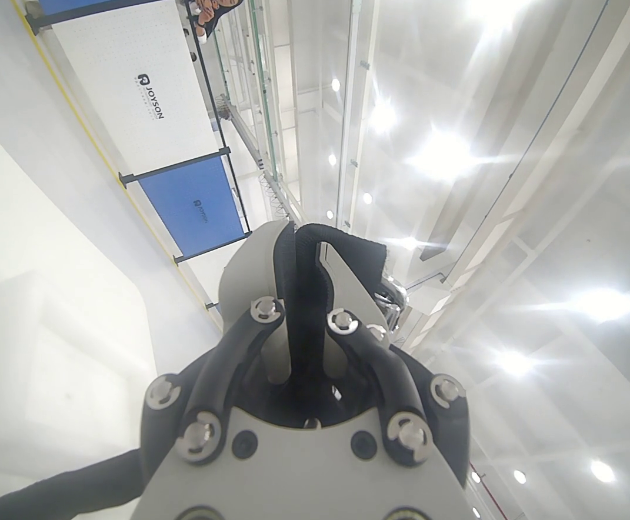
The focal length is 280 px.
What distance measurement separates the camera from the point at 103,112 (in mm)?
2363

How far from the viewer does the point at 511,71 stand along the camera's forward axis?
3204 mm

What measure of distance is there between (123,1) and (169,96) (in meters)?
0.75

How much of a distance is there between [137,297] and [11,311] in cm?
42.5

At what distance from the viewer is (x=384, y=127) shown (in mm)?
5171

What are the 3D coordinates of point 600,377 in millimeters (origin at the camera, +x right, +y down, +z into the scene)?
(4032, 1675, 3789)

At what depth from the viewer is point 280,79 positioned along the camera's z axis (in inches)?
279.33

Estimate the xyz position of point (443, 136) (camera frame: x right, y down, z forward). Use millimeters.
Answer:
(2017, -1934, 4341)

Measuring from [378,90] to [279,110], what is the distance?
3.51 m

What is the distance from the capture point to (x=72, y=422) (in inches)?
10.82

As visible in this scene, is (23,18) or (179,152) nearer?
(23,18)

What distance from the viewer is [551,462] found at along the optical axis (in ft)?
16.80

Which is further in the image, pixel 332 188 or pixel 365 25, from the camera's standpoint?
pixel 332 188

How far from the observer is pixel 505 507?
273.78 inches

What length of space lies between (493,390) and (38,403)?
7421 mm

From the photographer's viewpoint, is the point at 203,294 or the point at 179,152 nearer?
the point at 179,152

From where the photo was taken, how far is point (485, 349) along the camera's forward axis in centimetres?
574.9

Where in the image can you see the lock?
(389,301)
